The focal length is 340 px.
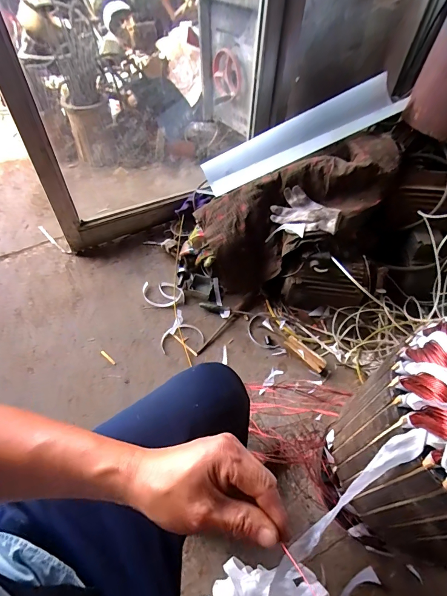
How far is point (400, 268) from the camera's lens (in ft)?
3.377

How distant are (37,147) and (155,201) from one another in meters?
0.429

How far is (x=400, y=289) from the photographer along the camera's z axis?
104.6cm

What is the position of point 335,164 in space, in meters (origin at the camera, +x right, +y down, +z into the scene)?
(0.312, -0.373, 0.949)

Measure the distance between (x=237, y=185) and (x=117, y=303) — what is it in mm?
535

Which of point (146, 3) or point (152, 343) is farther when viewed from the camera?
point (146, 3)

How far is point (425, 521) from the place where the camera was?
0.349 meters

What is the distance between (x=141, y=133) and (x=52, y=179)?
290 millimetres

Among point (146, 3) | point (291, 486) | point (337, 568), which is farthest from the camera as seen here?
point (146, 3)

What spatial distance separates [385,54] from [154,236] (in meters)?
1.240

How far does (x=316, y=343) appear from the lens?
103.3 centimetres

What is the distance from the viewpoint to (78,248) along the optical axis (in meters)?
1.203

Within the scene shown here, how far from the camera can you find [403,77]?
138.4 cm

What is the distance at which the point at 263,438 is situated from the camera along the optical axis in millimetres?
790

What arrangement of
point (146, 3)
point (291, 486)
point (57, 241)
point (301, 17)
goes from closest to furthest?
point (291, 486), point (301, 17), point (57, 241), point (146, 3)

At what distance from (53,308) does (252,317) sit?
63.2 cm

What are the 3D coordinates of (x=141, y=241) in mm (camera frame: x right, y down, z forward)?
(-308, -213, 1279)

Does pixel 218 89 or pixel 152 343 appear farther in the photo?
pixel 218 89

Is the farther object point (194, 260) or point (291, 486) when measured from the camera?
point (194, 260)

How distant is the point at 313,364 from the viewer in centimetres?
97.1

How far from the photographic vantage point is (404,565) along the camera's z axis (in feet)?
2.398

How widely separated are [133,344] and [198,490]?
79.4 cm

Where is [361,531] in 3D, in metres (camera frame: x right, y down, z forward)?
(0.209, 0.353, 0.515)
